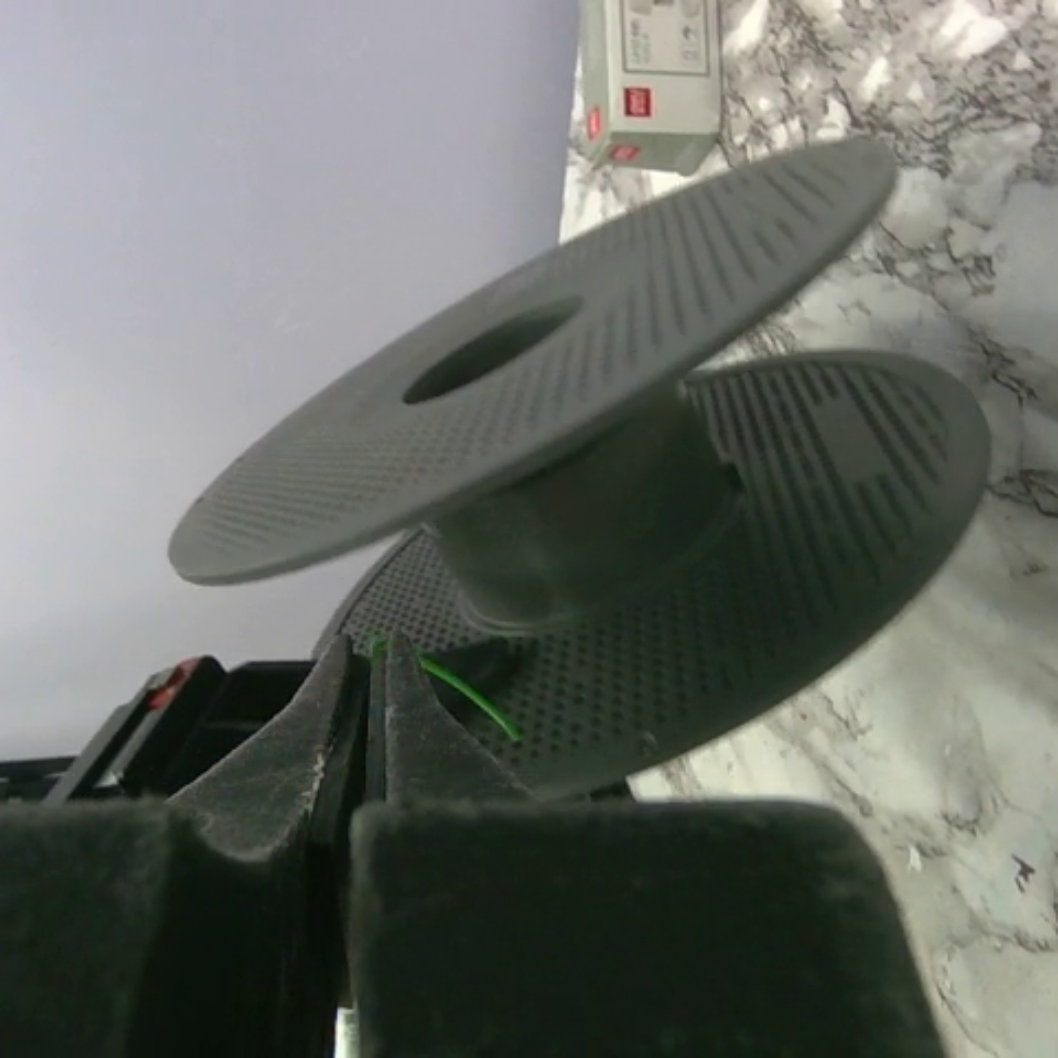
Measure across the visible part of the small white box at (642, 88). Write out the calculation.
Physical size ≈ 6.3 cm
Edges: (580, 88), (719, 88)
Size in pixels = 719 - 580 = 139 px
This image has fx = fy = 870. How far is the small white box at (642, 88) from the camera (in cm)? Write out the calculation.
Depth = focal length * physical size / size in pixels = 870 * 6.3 / 139 = 39.4 cm
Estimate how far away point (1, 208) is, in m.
0.634
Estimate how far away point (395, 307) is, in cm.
71.0
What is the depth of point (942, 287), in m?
0.261
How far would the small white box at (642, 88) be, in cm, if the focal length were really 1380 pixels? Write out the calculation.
Depth = focal length * physical size / size in pixels = 1380 * 6.3 / 139 = 62.5 cm
